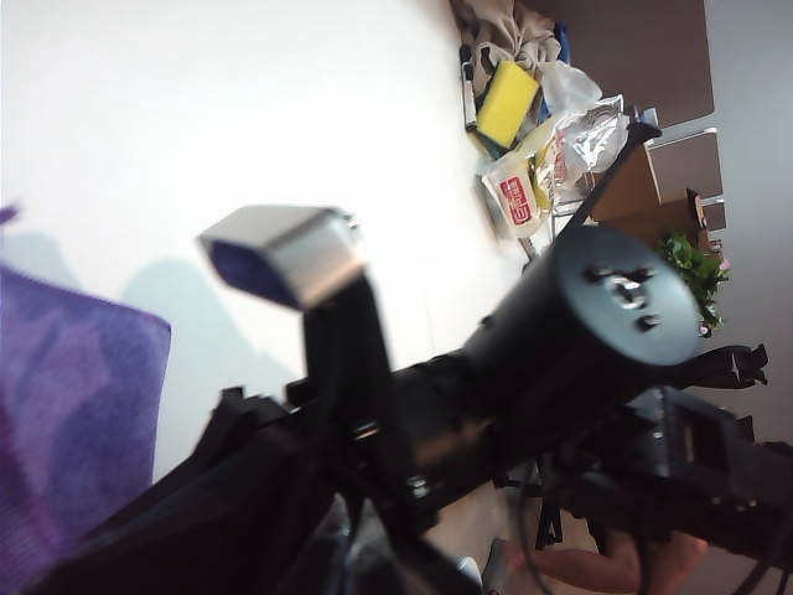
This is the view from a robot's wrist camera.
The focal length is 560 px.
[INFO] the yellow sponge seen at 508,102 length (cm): 10.8
